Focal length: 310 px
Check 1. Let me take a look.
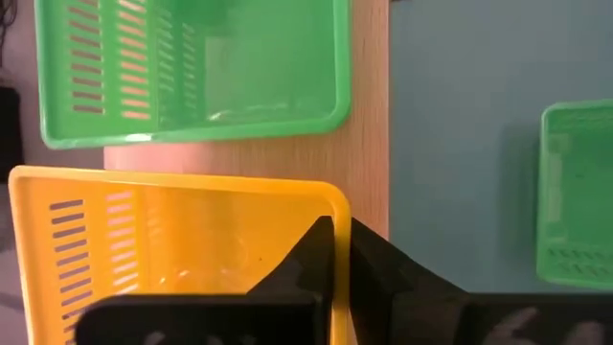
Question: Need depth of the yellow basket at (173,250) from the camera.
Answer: ~20.1 cm

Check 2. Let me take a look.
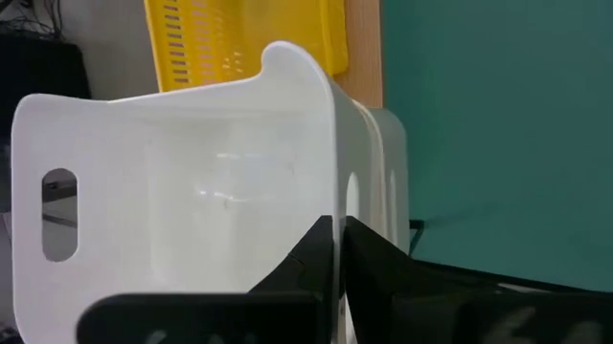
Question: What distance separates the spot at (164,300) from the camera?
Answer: ~3.4 cm

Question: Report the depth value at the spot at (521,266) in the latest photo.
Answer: ~32.9 cm

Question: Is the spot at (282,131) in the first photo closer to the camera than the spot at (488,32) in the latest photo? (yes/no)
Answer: Yes

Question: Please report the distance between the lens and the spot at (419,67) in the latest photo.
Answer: ~34.9 cm

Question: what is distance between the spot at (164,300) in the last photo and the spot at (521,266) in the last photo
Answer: ~39.1 cm

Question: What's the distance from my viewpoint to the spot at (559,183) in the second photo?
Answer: ~30.2 cm

